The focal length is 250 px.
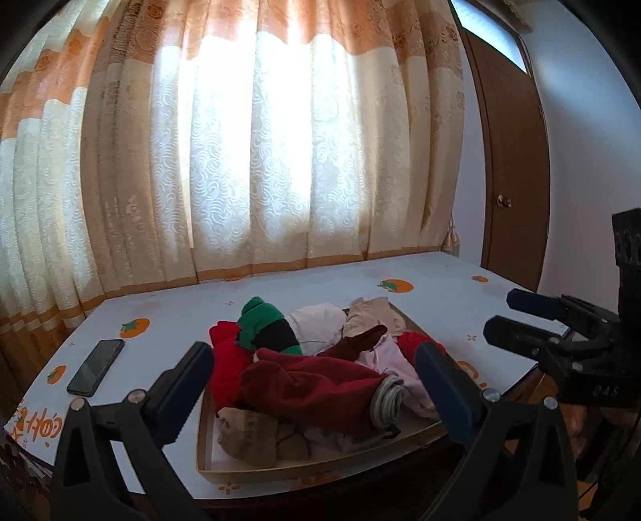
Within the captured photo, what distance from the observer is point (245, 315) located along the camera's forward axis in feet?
0.957

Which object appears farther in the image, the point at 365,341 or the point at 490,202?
the point at 490,202

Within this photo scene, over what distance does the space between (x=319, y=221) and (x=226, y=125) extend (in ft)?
1.183

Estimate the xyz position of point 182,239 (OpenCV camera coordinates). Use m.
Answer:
(-0.353, -0.090, 0.581)

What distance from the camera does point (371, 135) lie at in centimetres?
60.0

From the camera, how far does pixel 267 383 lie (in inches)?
8.46

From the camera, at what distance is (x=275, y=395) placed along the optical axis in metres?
0.205

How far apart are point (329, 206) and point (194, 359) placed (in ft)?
2.025

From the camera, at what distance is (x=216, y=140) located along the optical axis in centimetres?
50.2

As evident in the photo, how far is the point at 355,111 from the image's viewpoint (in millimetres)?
558

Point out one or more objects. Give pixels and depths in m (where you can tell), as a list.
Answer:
- brown door (517, 180)
- black phone (96, 373)
- shallow cardboard drawer tray (255, 472): 0.153 m

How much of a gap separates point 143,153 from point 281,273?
1.701 ft

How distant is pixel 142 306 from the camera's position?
511 millimetres

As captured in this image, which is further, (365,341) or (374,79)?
(374,79)

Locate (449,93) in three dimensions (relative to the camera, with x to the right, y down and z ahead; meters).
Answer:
(0.463, -0.619, 0.571)

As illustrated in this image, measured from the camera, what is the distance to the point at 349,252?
2.408ft

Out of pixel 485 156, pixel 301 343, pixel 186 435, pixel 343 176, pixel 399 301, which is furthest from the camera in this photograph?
pixel 485 156

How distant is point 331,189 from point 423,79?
0.500m
